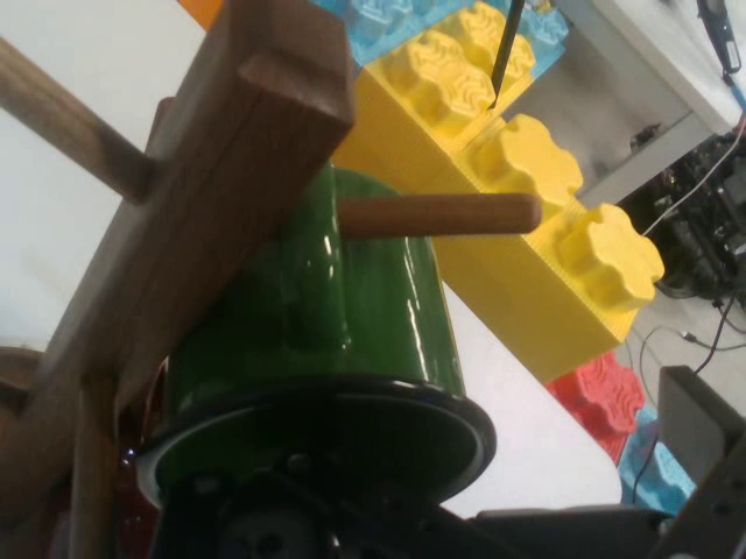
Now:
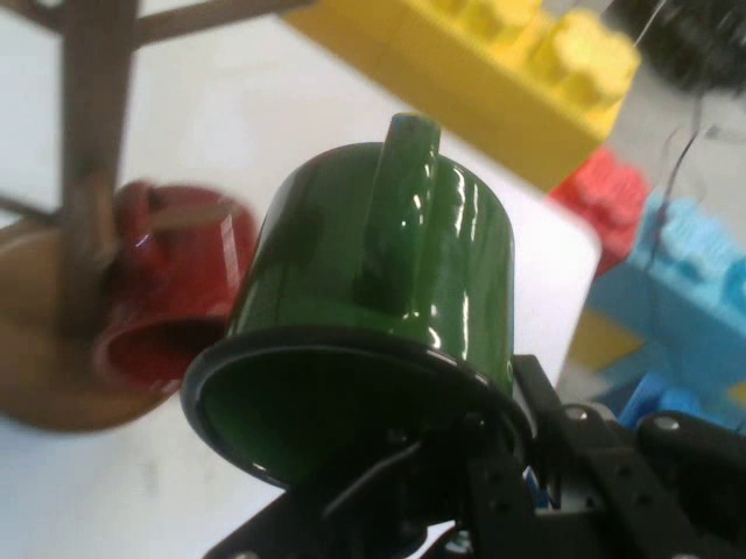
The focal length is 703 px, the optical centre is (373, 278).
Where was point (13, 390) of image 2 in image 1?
out of view
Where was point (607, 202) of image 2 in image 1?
[606, 403]
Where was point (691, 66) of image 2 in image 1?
[678, 269]
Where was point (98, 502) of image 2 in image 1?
out of view
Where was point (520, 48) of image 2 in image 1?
[548, 230]
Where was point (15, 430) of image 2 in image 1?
out of view
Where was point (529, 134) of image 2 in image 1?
[542, 317]
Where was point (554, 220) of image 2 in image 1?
[583, 440]
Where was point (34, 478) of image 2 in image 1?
out of view
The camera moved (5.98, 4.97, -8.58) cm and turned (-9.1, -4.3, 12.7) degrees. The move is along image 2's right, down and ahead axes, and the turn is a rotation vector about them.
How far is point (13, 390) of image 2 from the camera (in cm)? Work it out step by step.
Match in image 1: out of view, so can't triangulate
Estimated depth ~ 40.8 cm
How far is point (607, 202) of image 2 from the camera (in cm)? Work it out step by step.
Match in image 1: (606, 403)
Lens distortion: small
With the camera's turn undone = (606, 403) rotated by (9.1, 4.3, -12.7) degrees = (673, 232)
Disparity in x = 673 - 607 = 66 px
Pixels from centre = 673 - 373 = 300 px
Depth = (focal length * move right - pixels from centre * move ahead) / disparity = (703 * 5.98 - 300 * (-8.58)) / 66 = (4203.94 - (-2574)) / 66 = 6777.94 / 66 = 102.7 cm
